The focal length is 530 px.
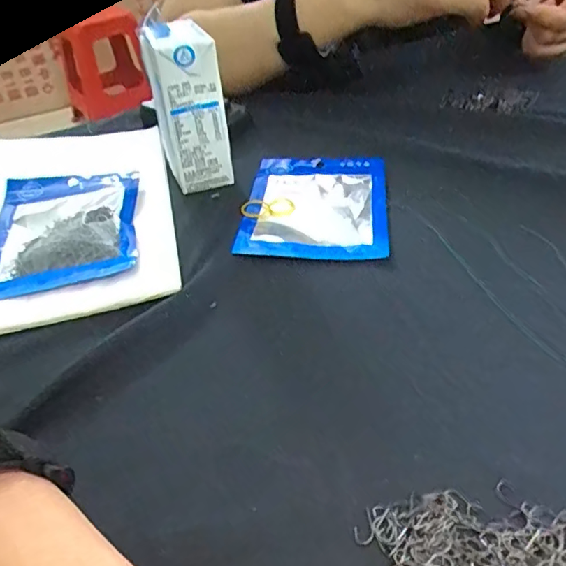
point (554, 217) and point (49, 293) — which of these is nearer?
point (49, 293)

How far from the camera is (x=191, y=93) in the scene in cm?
34.7

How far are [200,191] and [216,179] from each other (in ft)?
0.05

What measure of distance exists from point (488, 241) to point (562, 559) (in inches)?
7.88

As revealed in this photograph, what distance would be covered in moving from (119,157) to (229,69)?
0.13 m

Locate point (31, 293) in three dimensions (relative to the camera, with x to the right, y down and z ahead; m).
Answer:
(-0.150, 0.006, 0.317)

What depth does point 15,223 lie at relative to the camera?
37.5 centimetres

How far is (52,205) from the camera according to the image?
0.39m

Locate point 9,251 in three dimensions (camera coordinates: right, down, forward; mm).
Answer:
(-177, -21, 344)

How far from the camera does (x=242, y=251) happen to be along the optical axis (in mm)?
332

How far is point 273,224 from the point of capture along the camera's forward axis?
1.192 feet

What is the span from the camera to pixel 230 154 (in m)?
0.40

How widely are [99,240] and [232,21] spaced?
0.25 m

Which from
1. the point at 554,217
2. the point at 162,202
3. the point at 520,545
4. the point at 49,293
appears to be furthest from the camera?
the point at 162,202

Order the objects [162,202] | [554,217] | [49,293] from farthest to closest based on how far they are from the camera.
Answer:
[162,202] → [554,217] → [49,293]

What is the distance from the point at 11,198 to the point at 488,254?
336mm

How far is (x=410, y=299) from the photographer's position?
32.0 cm

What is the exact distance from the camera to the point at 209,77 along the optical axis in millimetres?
351

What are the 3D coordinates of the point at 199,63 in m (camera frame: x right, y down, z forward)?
(-0.054, -0.142, 0.342)

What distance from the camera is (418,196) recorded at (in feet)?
1.24

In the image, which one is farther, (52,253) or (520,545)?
(52,253)

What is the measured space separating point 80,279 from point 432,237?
0.22 m

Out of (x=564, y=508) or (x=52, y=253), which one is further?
(x=52, y=253)
